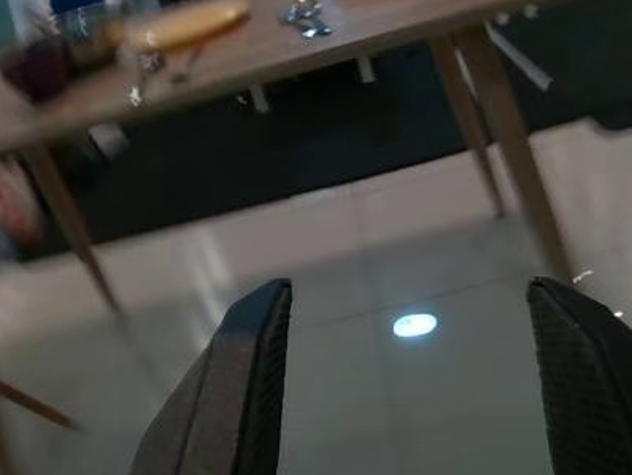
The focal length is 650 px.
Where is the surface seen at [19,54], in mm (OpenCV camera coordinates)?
(-411, -254, 909)

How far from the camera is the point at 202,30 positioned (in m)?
0.98

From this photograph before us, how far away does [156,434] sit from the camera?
0.252 ft

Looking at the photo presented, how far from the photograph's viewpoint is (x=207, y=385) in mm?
84

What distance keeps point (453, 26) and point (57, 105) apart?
1.730 ft

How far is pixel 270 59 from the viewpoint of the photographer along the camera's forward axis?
0.80 m

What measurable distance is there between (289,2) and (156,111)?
1.235 feet

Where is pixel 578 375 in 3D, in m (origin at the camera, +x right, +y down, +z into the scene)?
(0.036, 0.019, 0.087)

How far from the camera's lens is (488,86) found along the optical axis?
0.89 meters

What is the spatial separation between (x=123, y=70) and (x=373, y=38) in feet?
1.28

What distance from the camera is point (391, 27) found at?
775mm

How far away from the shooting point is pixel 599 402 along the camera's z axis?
3.21 inches

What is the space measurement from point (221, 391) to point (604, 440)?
0.05 m

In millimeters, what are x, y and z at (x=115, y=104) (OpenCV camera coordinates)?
(-252, -168, 822)

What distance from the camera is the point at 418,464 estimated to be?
104.9cm

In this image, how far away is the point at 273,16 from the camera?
100.1 centimetres
